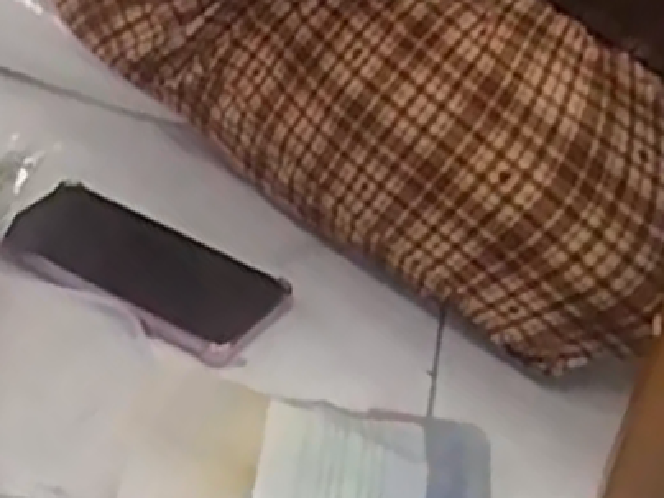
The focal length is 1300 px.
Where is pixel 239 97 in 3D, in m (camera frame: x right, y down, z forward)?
(-0.055, -0.090, 0.771)

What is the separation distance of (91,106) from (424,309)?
28.6 cm

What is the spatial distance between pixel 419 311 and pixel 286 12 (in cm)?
19.0

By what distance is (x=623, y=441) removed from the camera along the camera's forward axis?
0.633 meters

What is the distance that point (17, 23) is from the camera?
0.880 metres

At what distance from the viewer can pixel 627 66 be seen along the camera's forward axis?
71.6 centimetres

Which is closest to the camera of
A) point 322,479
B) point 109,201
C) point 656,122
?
point 322,479

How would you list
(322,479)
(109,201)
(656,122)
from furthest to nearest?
(109,201)
(656,122)
(322,479)

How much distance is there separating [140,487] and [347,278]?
0.736ft

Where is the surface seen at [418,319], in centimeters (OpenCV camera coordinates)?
(5.0, 4.1, 76.2)

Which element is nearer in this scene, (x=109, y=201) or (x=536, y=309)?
(x=536, y=309)

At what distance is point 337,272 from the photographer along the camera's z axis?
2.583 feet

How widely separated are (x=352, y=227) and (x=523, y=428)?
148 mm

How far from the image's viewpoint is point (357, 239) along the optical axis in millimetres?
747

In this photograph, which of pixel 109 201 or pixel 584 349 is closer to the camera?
pixel 584 349

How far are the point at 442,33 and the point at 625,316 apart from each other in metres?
0.181

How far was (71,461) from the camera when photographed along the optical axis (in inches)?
24.18

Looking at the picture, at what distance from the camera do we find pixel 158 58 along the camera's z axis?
0.801 meters

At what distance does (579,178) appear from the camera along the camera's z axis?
659 mm

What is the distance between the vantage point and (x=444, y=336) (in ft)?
2.480

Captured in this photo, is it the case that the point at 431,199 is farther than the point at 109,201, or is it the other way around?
the point at 109,201

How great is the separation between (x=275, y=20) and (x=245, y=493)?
11.24 inches

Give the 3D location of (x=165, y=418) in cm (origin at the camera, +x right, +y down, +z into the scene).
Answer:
(-8.3, 8.4, 63.9)
